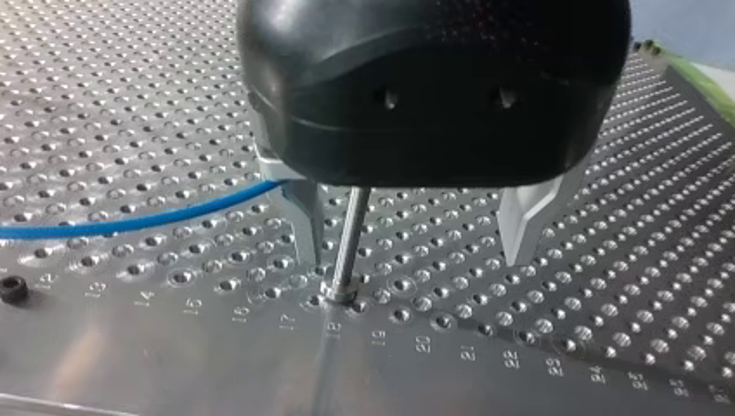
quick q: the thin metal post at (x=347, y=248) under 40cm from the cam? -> yes
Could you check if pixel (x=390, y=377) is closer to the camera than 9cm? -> no
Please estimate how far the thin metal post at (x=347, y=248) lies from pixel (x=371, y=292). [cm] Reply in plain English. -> I'd say 3.2cm.
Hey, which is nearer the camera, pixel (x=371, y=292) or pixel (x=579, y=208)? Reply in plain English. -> Pixel (x=371, y=292) sits closer.
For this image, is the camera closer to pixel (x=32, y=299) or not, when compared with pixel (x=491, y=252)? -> yes
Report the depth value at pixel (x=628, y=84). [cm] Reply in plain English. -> Around 61.1cm.
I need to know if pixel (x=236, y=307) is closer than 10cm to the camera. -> no
